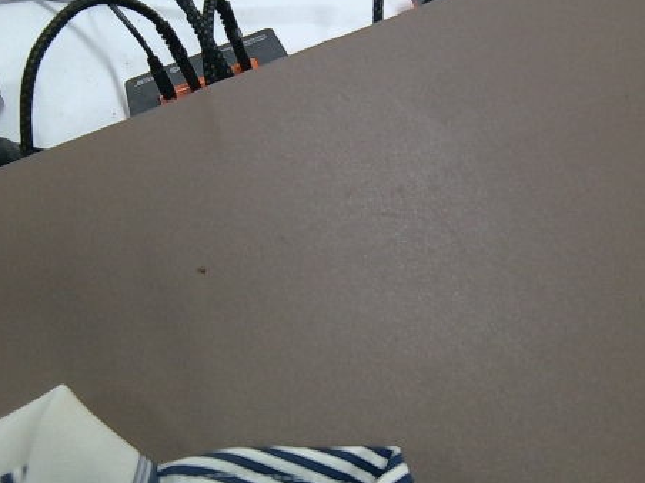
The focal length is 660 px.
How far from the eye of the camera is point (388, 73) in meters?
0.266

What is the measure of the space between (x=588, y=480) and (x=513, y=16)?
183 millimetres

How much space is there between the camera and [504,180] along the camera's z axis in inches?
9.27

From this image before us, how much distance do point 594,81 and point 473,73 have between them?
46mm

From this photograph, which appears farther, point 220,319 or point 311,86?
point 311,86

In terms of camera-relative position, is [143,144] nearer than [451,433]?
No

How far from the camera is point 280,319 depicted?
0.727 ft

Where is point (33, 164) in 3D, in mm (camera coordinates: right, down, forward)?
(-113, -30, 265)

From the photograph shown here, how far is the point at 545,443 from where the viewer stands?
191mm

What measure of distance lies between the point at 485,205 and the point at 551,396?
70mm

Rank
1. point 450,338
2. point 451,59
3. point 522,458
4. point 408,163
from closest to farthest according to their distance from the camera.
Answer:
point 522,458
point 450,338
point 408,163
point 451,59

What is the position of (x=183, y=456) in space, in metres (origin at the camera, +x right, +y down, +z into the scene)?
(-0.043, 0.067, 0.205)

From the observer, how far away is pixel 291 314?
0.728ft

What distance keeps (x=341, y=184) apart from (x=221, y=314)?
64 mm

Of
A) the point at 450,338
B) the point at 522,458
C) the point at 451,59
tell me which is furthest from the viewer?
the point at 451,59

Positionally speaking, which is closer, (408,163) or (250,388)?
(250,388)

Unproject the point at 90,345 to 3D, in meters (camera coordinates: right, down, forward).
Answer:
(-0.079, 0.035, 0.226)

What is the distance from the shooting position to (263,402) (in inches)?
8.23

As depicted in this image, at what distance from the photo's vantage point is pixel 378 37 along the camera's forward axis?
10.84 inches

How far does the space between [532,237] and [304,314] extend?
0.270 feet

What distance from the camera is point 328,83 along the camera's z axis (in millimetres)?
267

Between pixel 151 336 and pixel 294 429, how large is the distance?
0.059 m

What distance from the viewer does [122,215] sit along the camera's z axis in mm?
249
